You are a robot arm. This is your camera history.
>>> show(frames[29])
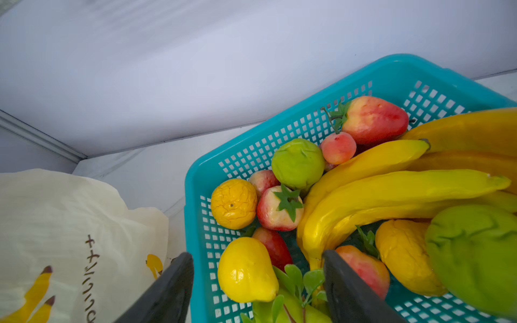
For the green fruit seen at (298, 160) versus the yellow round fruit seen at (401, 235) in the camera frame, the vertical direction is up.
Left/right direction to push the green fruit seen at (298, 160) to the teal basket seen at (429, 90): right.
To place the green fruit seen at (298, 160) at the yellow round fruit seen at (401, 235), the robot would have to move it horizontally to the right in the image.
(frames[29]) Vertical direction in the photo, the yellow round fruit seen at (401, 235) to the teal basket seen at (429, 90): up.
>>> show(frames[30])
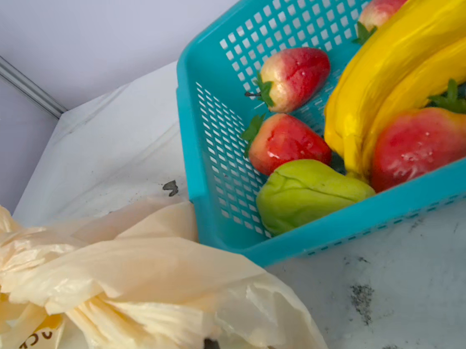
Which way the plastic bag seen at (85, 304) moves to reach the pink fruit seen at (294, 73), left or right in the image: right.
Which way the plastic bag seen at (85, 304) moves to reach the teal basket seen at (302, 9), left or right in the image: right.
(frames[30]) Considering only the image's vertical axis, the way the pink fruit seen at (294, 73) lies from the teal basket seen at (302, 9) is down.
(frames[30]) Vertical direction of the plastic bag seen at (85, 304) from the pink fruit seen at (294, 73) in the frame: down
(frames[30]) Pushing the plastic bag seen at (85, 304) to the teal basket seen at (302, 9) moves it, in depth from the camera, farther
